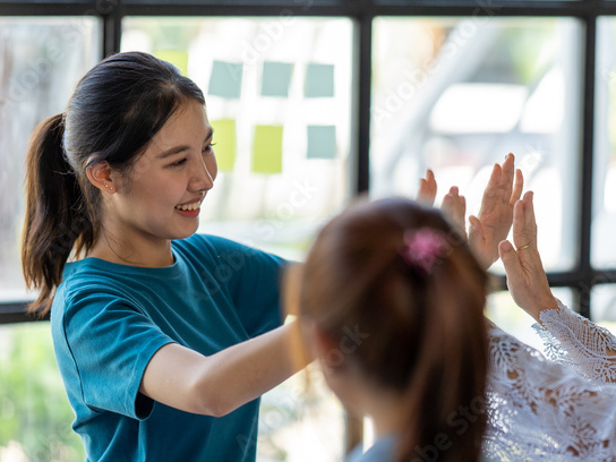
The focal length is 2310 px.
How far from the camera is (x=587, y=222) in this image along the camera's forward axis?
5912 millimetres

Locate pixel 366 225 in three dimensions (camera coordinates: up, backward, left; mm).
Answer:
(5, -2083, -53)

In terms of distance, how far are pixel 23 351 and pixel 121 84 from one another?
4.57 ft

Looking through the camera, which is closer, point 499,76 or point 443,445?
point 443,445

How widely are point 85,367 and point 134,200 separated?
34 cm

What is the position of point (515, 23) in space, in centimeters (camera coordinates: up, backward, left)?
(52, -579, -52)

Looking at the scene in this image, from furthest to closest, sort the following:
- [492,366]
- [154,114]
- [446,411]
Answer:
[154,114] > [492,366] > [446,411]

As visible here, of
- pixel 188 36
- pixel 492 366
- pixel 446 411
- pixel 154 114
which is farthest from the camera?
pixel 188 36

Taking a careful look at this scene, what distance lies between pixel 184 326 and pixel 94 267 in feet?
0.66

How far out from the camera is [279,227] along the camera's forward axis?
5429 millimetres

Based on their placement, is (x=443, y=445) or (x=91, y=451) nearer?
(x=443, y=445)

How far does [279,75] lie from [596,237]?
1.21m

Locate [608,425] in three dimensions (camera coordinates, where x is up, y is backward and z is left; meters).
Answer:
(-0.25, -2.95, -0.39)

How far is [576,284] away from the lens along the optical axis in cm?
595

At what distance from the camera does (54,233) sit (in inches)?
156

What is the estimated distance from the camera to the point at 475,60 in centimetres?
576

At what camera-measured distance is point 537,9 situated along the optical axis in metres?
5.70

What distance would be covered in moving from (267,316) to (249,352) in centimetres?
100

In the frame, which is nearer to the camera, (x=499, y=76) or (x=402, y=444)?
(x=402, y=444)

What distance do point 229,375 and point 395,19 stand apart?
2390 mm

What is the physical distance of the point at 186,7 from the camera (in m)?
5.04

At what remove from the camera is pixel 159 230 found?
385 centimetres

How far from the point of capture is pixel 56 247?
13.0ft
